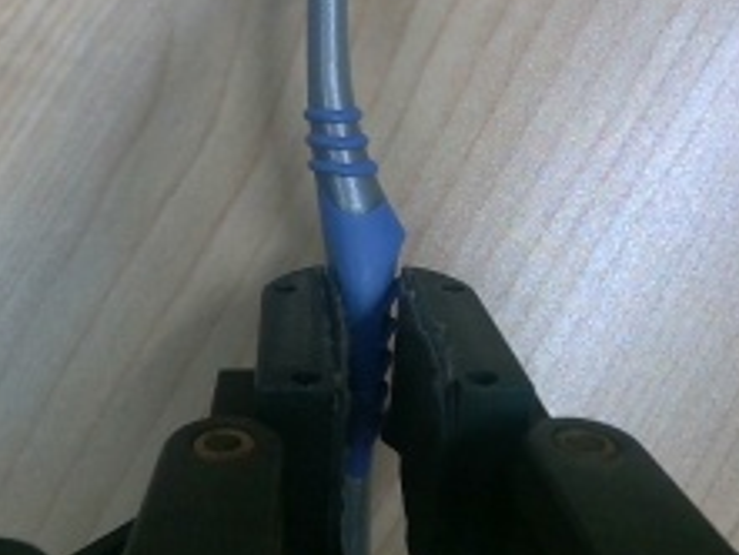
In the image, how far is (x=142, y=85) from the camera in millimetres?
115

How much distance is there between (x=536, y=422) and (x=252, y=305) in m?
0.055

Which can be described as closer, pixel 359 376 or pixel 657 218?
pixel 359 376

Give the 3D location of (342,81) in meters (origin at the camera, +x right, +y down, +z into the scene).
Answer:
(-0.004, -0.024, 0.091)

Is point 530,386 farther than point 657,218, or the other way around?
point 657,218

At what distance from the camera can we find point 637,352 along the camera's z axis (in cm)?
12.1

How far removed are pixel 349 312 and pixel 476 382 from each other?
23 mm

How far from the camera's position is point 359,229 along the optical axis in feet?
0.308

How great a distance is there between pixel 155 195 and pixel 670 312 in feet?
0.278

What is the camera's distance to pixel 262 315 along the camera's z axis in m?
0.091

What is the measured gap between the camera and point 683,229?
12.1 centimetres

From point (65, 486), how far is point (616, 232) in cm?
10.0

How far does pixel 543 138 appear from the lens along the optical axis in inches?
4.69

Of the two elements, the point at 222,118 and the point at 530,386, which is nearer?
the point at 530,386

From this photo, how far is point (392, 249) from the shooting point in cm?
9.8

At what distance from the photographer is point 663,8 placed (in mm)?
120

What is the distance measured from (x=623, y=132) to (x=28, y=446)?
0.110 metres

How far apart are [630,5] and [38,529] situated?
129mm

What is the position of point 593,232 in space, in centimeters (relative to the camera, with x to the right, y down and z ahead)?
(3.5, -0.7, 12.0)

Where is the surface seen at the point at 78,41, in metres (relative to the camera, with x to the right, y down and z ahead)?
(-0.047, -0.038, 0.114)

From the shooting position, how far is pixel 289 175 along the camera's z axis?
0.383 ft
